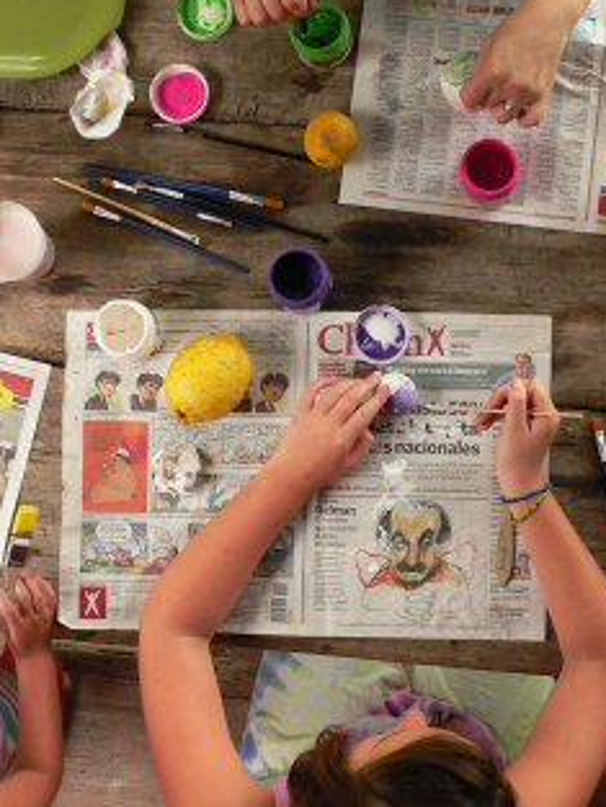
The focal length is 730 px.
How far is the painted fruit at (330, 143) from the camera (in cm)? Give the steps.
Edge pixels: (330, 110), (330, 169)
True size parallel to the image plane: about 8.3 cm
Size in the image = 169 - 110 = 59 px
Distance = focal length * true size / size in the image = 730 * 8.3 / 59 = 102.7 cm
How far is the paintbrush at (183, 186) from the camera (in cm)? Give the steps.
Edge pixels: (82, 166), (284, 206)
True size parallel to the image plane: about 30.4 cm
Size in the image = sqrt((284 - 82)^2 + (206 - 166)^2) = 206 px
Distance = focal length * true size / size in the image = 730 * 30.4 / 206 = 107.7 cm
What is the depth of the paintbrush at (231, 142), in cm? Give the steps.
Edge pixels: (150, 122), (309, 159)
True size parallel to the image plane: about 24.3 cm
Size in the image = sqrt((309 - 150)^2 + (159 - 122)^2) = 163 px
Distance = focal length * true size / size in the image = 730 * 24.3 / 163 = 108.8 cm
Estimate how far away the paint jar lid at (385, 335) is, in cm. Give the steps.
Edge pixels: (381, 304), (381, 365)
True size parallel to the image plane: about 8.8 cm
Size in the image = 365 - 304 = 61 px
Distance = focal length * true size / size in the image = 730 * 8.8 / 61 = 105.3 cm
